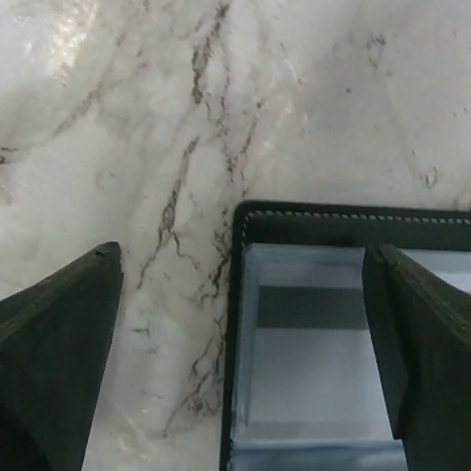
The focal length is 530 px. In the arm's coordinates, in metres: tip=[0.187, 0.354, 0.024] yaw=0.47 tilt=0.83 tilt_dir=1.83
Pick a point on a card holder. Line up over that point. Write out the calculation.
Card holder: pixel (307, 431)
Where the gripper would land: (242, 252)
Gap right in the picture ≈ 0.021 m
Gap up in the picture ≈ -0.061 m
Picture right, in the arm's axes = (cos(yaw), sin(yaw)) = (cos(0.47), sin(0.47)) = (0.892, 0.453)
Picture up, in the arm's axes = (-sin(yaw), cos(yaw)) = (-0.453, 0.892)
Move = gap right × picture right + gap up × picture up = 0.021 × (0.892, 0.453) + (-0.061) × (-0.453, 0.892) = (0.046, -0.045) m
Goal = tip + move = (0.187, 0.354) + (0.046, -0.045) = (0.233, 0.309) m
Length of the move = √(0.046² + (-0.045)²) = 0.064 m
Lined up before the move (within 0.02 m)? 0.064 ≥ 0.02, so no
